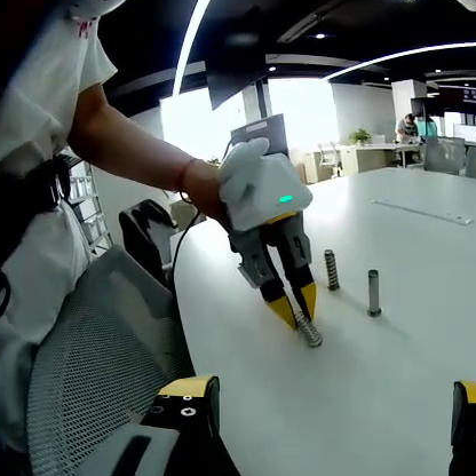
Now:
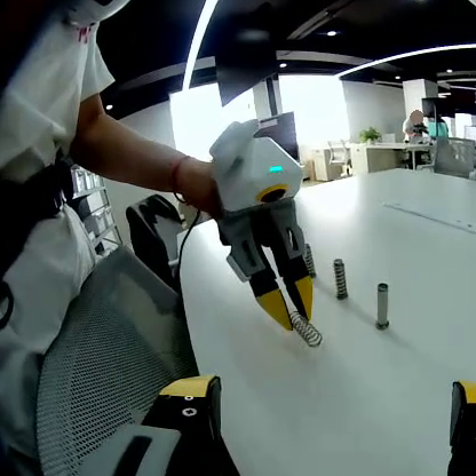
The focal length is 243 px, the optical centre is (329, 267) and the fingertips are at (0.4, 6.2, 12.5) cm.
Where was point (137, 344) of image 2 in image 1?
[131, 343]
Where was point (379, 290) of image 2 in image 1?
[369, 276]
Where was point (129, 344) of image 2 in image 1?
[123, 343]
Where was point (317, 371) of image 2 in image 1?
[317, 368]
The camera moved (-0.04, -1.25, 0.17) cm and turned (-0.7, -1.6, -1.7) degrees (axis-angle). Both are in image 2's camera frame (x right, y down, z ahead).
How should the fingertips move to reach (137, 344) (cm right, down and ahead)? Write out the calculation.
In image 1: (131, 343)
Lens distortion: too large to triangulate
Depth by eye: about 22.3 cm
Right of the camera: about -23.9 cm
Down from the camera: about 9.7 cm
From the fingertips = (right, down, depth) - fingertips = (-23.9, 9.7, 22.3) - (0.4, 6.2, 12.5) = (-24.3, 3.5, 9.8) cm
Between the fingers? no
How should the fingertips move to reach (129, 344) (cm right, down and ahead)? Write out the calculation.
In image 1: (123, 343)
Lens distortion: too large to triangulate
Depth by eye: about 21.0 cm
Right of the camera: about -24.2 cm
Down from the camera: about 9.5 cm
From the fingertips = (right, down, depth) - fingertips = (-24.2, 9.5, 21.0) - (0.4, 6.2, 12.5) = (-24.6, 3.3, 8.5) cm
Between the fingers? no
